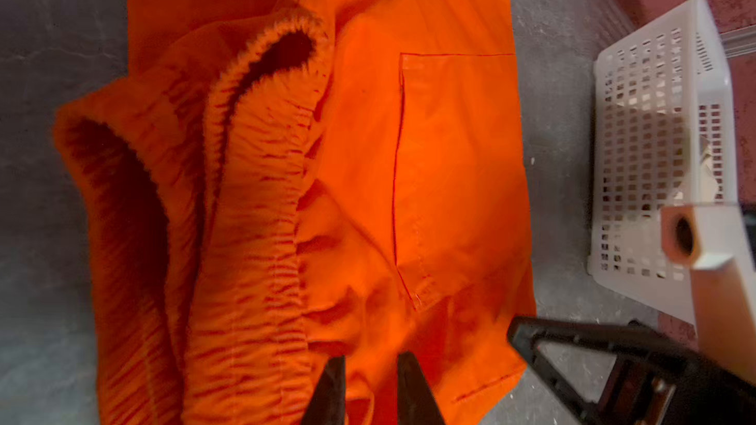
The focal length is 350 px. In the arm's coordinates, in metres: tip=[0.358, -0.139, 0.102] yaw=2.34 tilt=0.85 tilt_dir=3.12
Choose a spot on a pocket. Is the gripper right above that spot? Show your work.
Pocket: at (460, 166)
Where the gripper would land: (292, 332)
Gap right in the picture: about 0.131 m
Gap up in the picture: about 0.068 m
Picture right, in the arm's axes = (cos(yaw), sin(yaw)) = (cos(2.34), sin(2.34)) = (-0.696, 0.718)
Picture up, in the arm's axes = (-sin(yaw), cos(yaw)) = (-0.718, -0.696)
Move = gap right * picture right + gap up * picture up = 0.131 * (-0.696, 0.718) + 0.068 * (-0.718, -0.696) = (-0.140, 0.047) m
Goal = tip + move = (0.358, -0.139) + (-0.140, 0.047) = (0.218, -0.092) m
Distance to move = sqrt((-0.140)^2 + 0.047^2) = 0.148 m
Lined up (within 0.02 m)? 0.148 >= 0.02, so no
